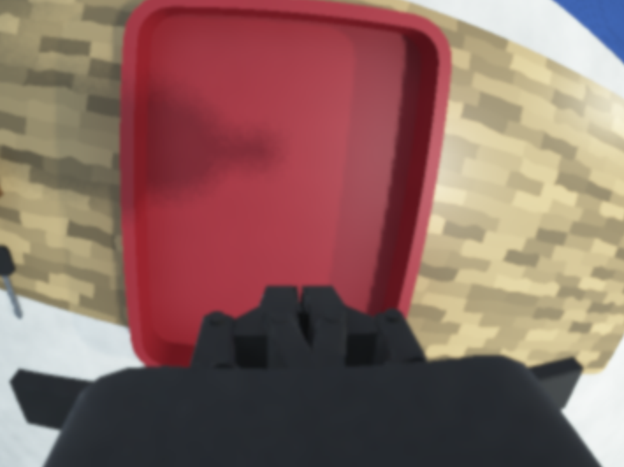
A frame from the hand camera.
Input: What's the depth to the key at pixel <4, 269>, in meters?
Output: 0.208 meters
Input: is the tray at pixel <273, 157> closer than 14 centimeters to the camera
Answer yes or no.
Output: no
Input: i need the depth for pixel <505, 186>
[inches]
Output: 8.9 inches
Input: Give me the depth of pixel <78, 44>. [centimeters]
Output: 17.1 centimeters
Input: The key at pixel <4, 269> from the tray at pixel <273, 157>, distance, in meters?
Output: 0.187 meters
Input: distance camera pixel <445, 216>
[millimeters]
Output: 229 millimeters
